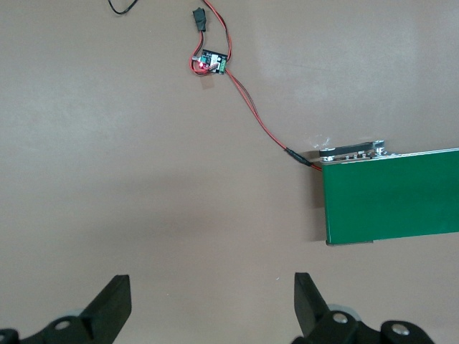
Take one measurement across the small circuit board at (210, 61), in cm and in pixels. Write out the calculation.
True size: about 5.0 cm
Edges: (199, 58), (225, 65)
Size in the image = sqrt((225 - 199)^2 + (65 - 58)^2) = 27 px
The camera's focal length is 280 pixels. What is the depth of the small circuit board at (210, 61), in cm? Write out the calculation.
Depth = focal length * true size / size in the image = 280 * 5.0 / 27 = 51.9 cm
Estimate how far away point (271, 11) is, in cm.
50.6
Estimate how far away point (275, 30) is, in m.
0.51
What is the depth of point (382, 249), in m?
0.58
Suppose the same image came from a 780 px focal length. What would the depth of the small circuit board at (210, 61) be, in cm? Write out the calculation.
Depth = focal length * true size / size in the image = 780 * 5.0 / 27 = 144.4 cm
